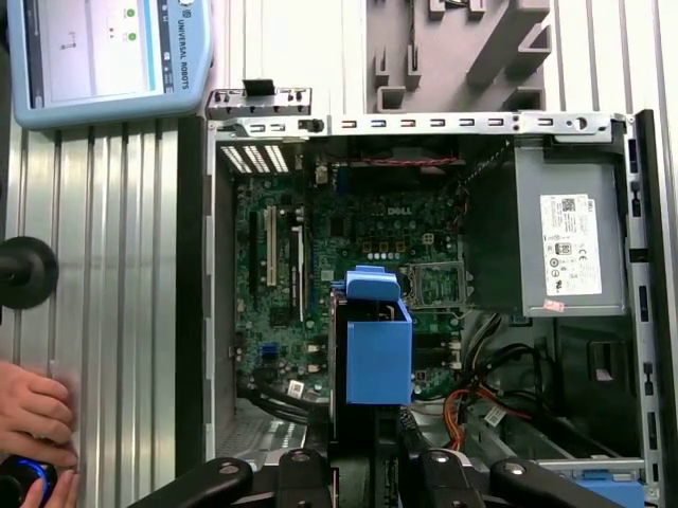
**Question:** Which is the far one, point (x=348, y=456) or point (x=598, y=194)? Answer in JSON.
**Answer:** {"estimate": "point (x=598, y=194)"}

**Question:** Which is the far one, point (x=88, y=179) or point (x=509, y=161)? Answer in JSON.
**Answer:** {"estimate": "point (x=88, y=179)"}

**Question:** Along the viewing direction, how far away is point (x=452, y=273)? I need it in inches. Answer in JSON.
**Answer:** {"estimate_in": 18.0}

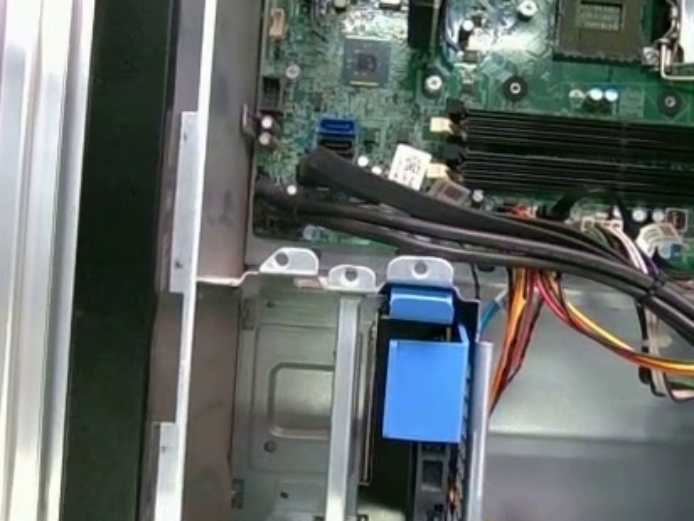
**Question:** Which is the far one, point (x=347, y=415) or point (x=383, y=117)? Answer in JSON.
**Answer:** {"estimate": "point (x=383, y=117)"}

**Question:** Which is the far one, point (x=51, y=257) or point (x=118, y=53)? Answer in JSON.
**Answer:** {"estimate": "point (x=51, y=257)"}

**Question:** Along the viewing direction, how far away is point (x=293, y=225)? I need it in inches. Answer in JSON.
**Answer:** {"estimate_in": 12.0}

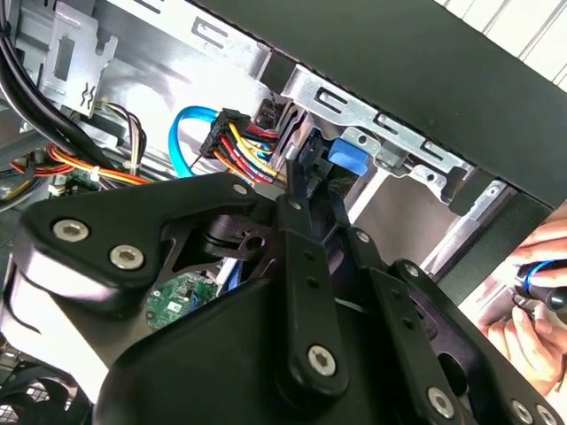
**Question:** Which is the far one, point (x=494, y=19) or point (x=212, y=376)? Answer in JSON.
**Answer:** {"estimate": "point (x=494, y=19)"}

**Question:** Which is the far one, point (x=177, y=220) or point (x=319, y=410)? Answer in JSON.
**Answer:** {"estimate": "point (x=177, y=220)"}

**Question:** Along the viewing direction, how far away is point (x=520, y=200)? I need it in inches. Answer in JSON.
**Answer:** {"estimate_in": 5.5}

